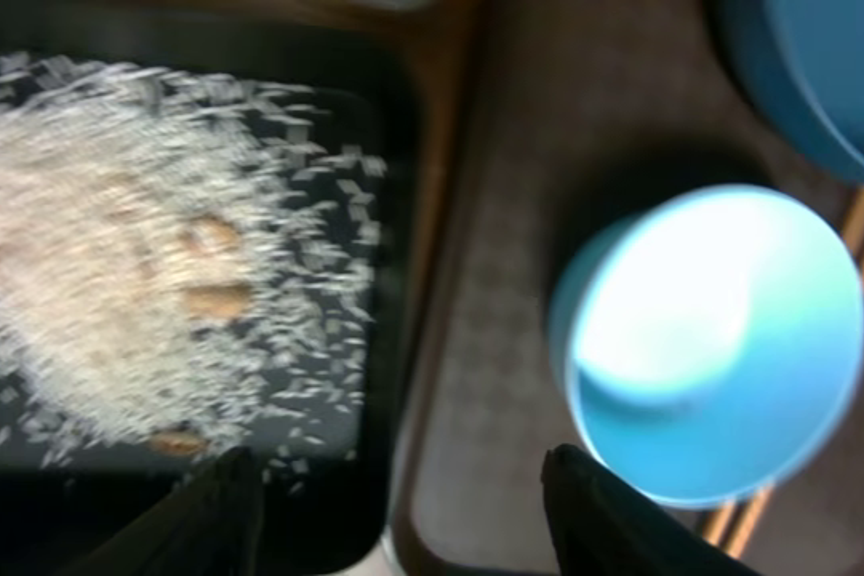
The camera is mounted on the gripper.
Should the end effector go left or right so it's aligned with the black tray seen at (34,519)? Looks like left.
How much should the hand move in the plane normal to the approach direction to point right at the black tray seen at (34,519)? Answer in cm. It's 14.0 cm to the left and 9.5 cm down in the gripper's frame.
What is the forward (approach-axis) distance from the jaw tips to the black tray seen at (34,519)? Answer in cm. Roughly 6.7 cm ahead of the tips.
